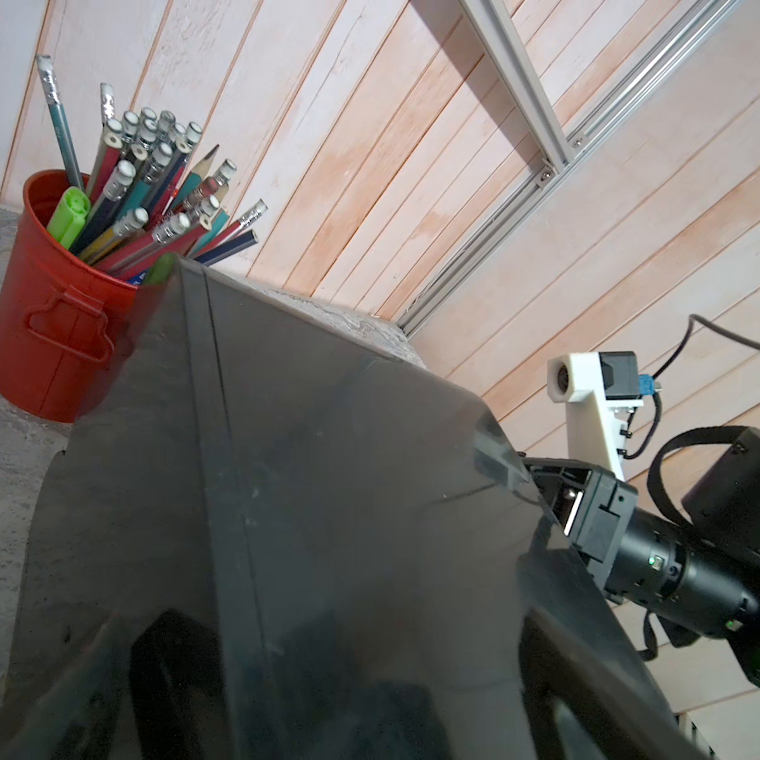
Operator: The red pencil cup at 69,318: offset from the fingertips, in the hand frame in cm? Roughly is fine. Number only. Use signs: + is left and up and forward.
Robot: [+13, +2, +16]
Operator: Do we move right or left to line up with the green marker at 65,225?
Robot: left
Operator: How far forward until the jaws are level with the green marker at 65,225 in cm? Roughly is fine. Number only.
Robot: 15
